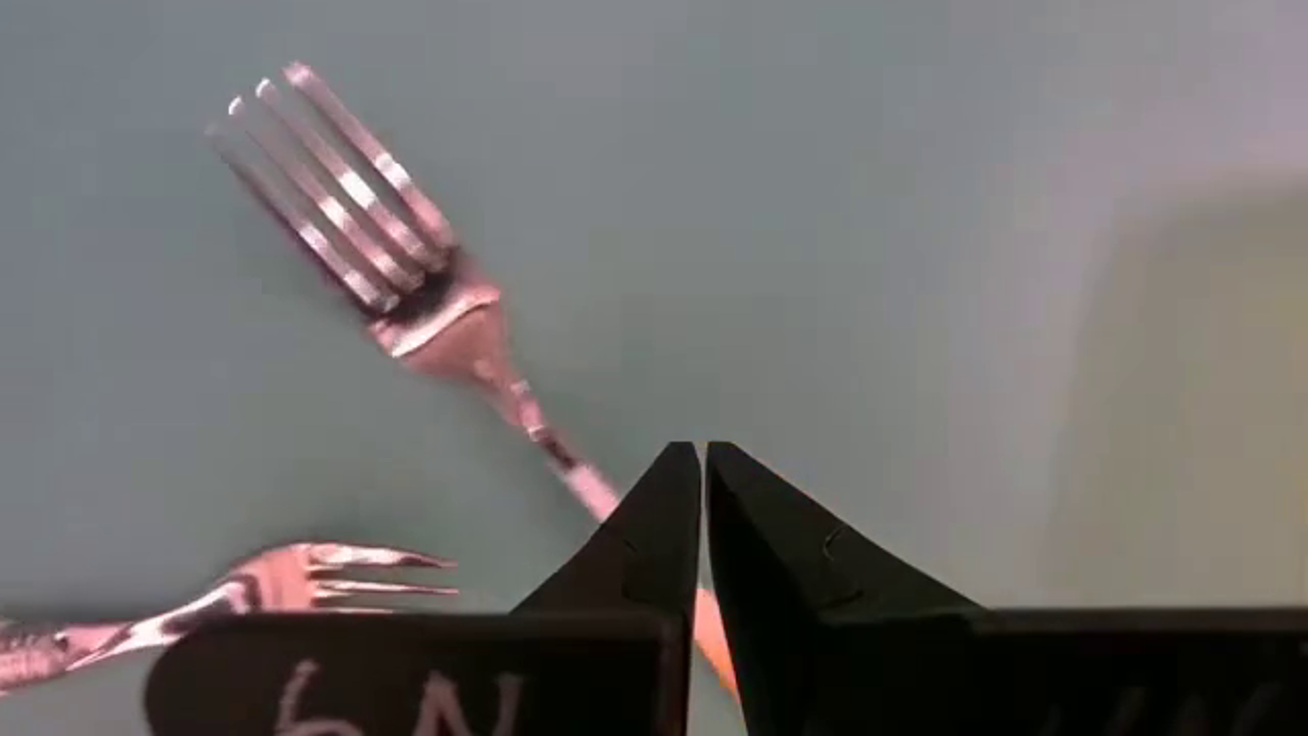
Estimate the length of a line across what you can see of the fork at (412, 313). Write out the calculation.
True size ≈ 2.6 cm
Endpoints: (379, 342), (473, 263)
Size in the image = √((473 − 379)² + (342 − 263)²) = 123 px
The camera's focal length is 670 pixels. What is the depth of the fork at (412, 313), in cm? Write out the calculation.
Depth = focal length × true size ÷ size in the image = 670 × 2.6 ÷ 123 = 14.2 cm
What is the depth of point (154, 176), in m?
0.14
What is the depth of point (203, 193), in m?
0.14
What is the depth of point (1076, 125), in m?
0.18
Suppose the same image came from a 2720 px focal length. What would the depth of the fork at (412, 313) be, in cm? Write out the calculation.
Depth = focal length × true size ÷ size in the image = 2720 × 2.6 ÷ 123 = 57.5 cm
